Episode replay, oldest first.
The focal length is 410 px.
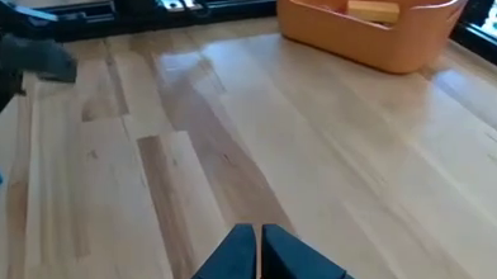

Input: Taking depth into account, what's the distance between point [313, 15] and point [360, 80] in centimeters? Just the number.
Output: 9.3
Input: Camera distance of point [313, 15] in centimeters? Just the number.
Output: 47.8
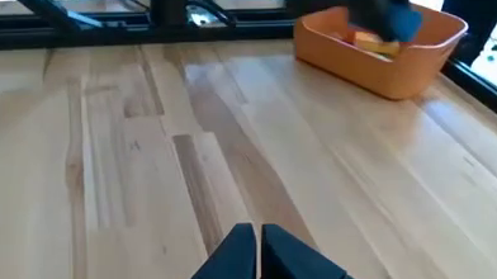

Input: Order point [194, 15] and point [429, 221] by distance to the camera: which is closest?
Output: point [429, 221]
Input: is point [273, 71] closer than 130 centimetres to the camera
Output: Yes
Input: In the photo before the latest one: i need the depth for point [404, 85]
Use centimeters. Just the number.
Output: 44.3
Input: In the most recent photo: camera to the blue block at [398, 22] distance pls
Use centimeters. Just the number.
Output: 36.1
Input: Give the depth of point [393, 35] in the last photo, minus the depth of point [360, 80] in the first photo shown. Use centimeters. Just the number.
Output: -8.7
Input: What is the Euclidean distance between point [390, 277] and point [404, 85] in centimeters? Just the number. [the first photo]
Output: 24.6
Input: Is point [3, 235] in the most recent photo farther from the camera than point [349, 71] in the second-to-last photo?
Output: No
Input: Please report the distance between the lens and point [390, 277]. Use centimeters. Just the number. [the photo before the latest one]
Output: 25.4
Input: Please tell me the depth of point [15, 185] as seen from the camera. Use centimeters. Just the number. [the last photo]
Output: 33.7
